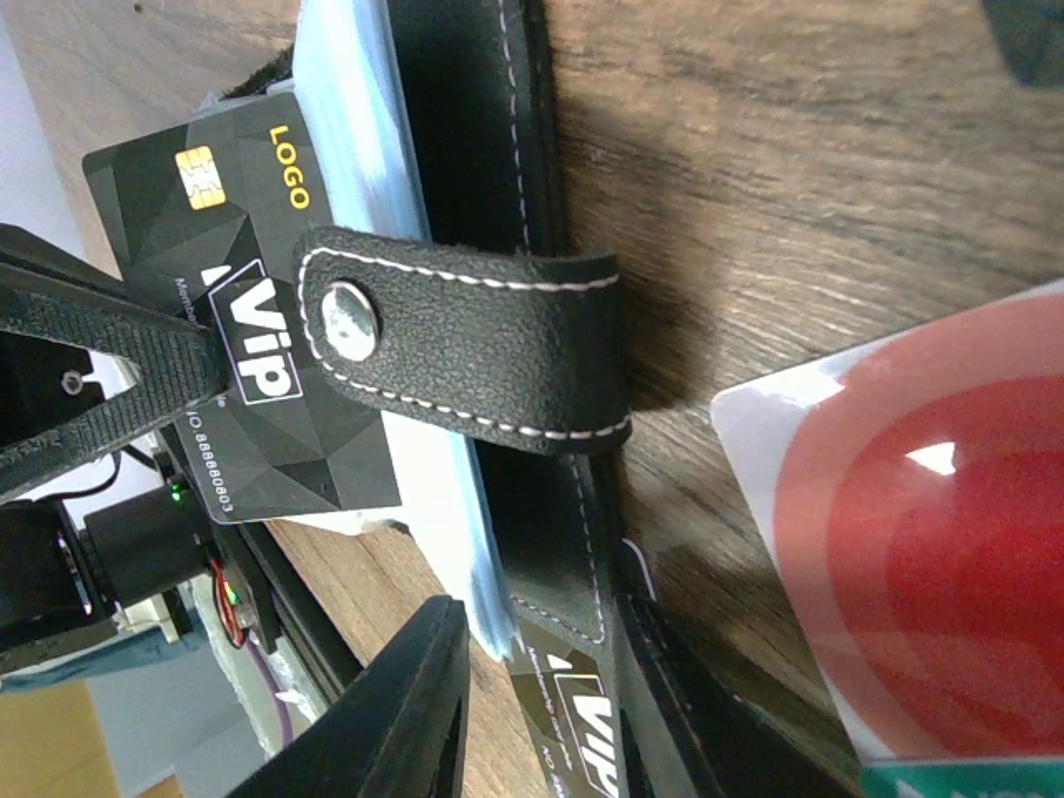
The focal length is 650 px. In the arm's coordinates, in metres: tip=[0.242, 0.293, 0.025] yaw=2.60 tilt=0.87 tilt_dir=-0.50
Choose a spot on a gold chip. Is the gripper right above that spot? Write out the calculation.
Gold chip: at (197, 167)
Where the gripper would land: (587, 602)
Error right in the picture ≈ -0.093 m
Error up in the picture ≈ 0.057 m
Picture right, in the arm's axes = (cos(yaw), sin(yaw)) = (cos(2.60), sin(2.60)) = (-0.857, 0.516)
Picture up, in the arm's axes = (-sin(yaw), cos(yaw)) = (-0.516, -0.857)
Move = error right * picture right + error up * picture up = -0.093 * (-0.857, 0.516) + 0.057 * (-0.516, -0.857) = (0.050, -0.097) m
Goal = tip + move = (0.242, 0.293) + (0.050, -0.097) = (0.292, 0.196) m
Length of the move = sqrt(0.050^2 + (-0.097)^2) = 0.109 m
Lined up (within 0.02 m)? 0.109 >= 0.02, so no
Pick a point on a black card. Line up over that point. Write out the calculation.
Black card: at (208, 200)
Where the gripper would land: (587, 602)
Error right in the picture ≈ -0.091 m
Error up in the picture ≈ 0.050 m
Picture right, in the arm's axes = (cos(yaw), sin(yaw)) = (cos(2.60), sin(2.60)) = (-0.857, 0.516)
Picture up, in the arm's axes = (-sin(yaw), cos(yaw)) = (-0.516, -0.857)
Move = error right * picture right + error up * picture up = -0.091 * (-0.857, 0.516) + 0.050 * (-0.516, -0.857) = (0.052, -0.090) m
Goal = tip + move = (0.242, 0.293) + (0.052, -0.090) = (0.294, 0.203) m
Length of the move = sqrt(0.052^2 + (-0.090)^2) = 0.104 m
Lined up before the move (within 0.02 m)? 0.104 >= 0.02, so no
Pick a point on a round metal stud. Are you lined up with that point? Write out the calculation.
Round metal stud: at (349, 316)
Where the gripper would land: (587, 602)
Error right in the picture ≈ -0.018 m
Error up in the picture ≈ 0.047 m
Picture right, in the arm's axes = (cos(yaw), sin(yaw)) = (cos(2.60), sin(2.60)) = (-0.857, 0.516)
Picture up, in the arm's axes = (-sin(yaw), cos(yaw)) = (-0.516, -0.857)
Move = error right * picture right + error up * picture up = -0.018 * (-0.857, 0.516) + 0.047 * (-0.516, -0.857) = (-0.009, -0.050) m
Goal = tip + move = (0.242, 0.293) + (-0.009, -0.050) = (0.233, 0.243) m
Length of the move = sqrt((-0.009)^2 + (-0.050)^2) = 0.051 m
Lined up (within 0.02 m)? 0.051 >= 0.02, so no
